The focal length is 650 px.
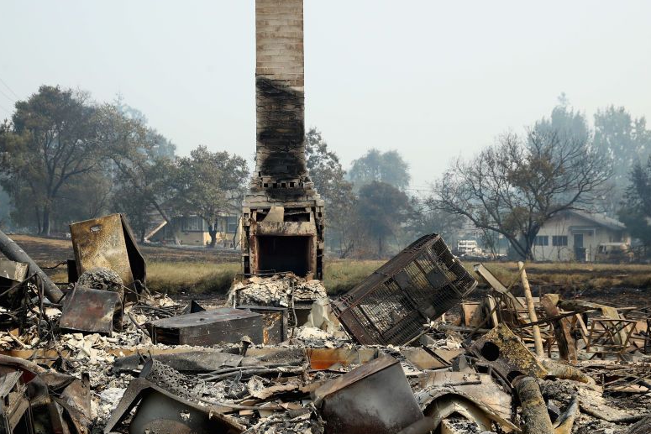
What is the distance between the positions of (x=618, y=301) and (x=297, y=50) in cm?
1183

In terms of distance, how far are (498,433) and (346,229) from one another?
43.1m

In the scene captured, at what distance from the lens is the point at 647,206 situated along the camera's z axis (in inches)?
1645

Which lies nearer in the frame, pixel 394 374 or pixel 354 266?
pixel 394 374

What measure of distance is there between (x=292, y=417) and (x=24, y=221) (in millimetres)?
41653

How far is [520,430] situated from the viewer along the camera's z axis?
479cm

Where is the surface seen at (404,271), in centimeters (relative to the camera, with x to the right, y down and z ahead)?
(126, 87, 1050)

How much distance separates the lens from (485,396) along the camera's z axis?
5314 millimetres

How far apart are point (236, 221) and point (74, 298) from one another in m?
40.7

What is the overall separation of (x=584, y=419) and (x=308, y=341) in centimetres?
510

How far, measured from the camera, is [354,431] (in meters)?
4.33

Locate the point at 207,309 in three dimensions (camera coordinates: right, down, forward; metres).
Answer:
(-2.07, 1.62, 11.29)

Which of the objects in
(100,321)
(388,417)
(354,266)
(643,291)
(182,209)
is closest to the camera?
(388,417)

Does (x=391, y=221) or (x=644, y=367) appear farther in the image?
(x=391, y=221)

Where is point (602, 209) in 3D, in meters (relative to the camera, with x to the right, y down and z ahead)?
(29.23, -0.83, 70.53)

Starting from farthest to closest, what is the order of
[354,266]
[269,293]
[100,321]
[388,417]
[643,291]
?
1. [354,266]
2. [643,291]
3. [269,293]
4. [100,321]
5. [388,417]

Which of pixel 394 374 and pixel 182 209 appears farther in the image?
pixel 182 209

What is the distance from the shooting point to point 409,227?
168 feet

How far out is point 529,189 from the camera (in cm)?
3490

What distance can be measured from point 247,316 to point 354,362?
7.68 ft

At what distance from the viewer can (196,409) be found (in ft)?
15.2

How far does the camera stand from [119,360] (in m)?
7.08

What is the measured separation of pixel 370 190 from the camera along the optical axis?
2057 inches
